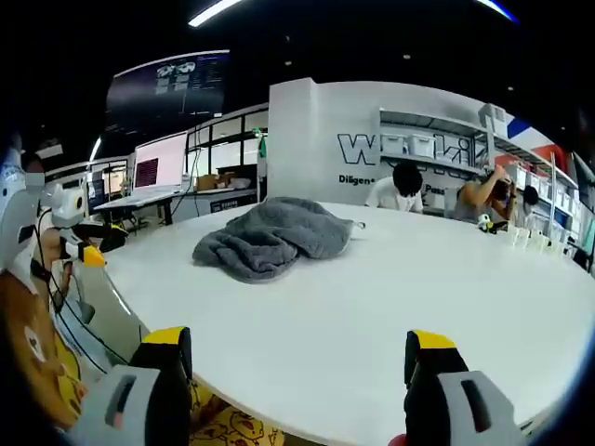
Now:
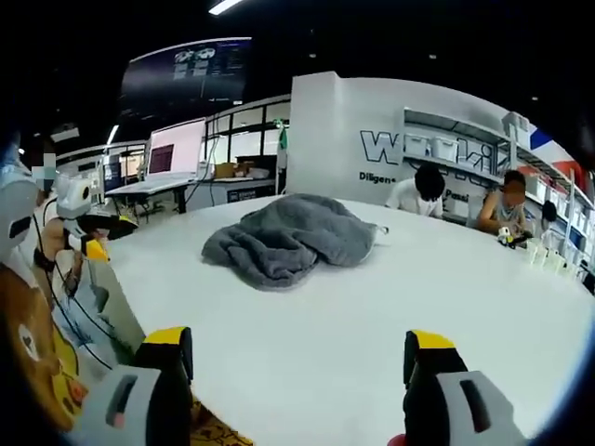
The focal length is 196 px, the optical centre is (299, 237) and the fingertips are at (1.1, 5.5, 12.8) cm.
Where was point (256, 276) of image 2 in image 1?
[243, 271]
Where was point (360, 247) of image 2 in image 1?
[336, 241]
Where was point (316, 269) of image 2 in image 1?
[298, 263]
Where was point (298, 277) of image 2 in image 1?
[282, 269]
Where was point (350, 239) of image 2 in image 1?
[326, 234]
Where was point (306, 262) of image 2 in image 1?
[288, 256]
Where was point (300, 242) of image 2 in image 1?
[281, 239]
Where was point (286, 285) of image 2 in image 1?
[270, 277]
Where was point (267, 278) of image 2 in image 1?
[253, 272]
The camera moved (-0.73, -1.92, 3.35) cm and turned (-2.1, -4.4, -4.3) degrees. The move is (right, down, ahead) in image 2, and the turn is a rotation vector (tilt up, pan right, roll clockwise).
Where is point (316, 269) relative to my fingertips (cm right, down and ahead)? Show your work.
In image 1: (298, 263)
Lens distortion: small
Without the rotation = (298, 263) rotated by (2.1, 4.4, 4.3) degrees = (311, 256)
Parallax in y = 256 - 269 = -13 px
Pixels from centre = 256 - 237 = 19 px
Depth = (focal length * move down - pixels from centre * move ahead) / parallax = (196 * (-1.92) - 19 * 3.35) / (-13) = (-376.32 - 63.65) / (-13) = -439.97 / (-13) = 33.8 cm
Right of the camera: about 2.9 cm
Down from the camera: about 5.7 cm
Offset = (right, down, depth) - fingertips = (2.9, 5.7, 33.8) - (1.1, 5.5, 12.8) = (1.8, 0.2, 21.0) cm
Is that point where the fingertips would close? no
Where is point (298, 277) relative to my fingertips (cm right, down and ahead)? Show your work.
In image 1: (282, 269)
Lens distortion: small
Without the rotation = (282, 269) rotated by (2.1, 4.4, 4.3) degrees = (295, 261)
Parallax in y = 261 - 277 = -16 px
Pixels from centre = 261 - 237 = 24 px
Depth = (focal length * move down - pixels from centre * move ahead) / parallax = (196 * (-1.92) - 24 * 3.35) / (-16) = (-376.32 - 80.4) / (-16) = -456.72 / (-16) = 28.5 cm
Right of the camera = (x - centre x) * depth / focal length = (298 - 299) * 28.5 / 196 = -0.1 cm
Down from the camera = (y - centre y) * depth / focal length = (277 - 237) * 28.5 / 196 = 5.8 cm
Offset = (right, down, depth) - fingertips = (-0.1, 5.8, 28.5) - (1.1, 5.5, 12.8) = (-1.2, 0.3, 15.7) cm
Is that point where the fingertips would close? no
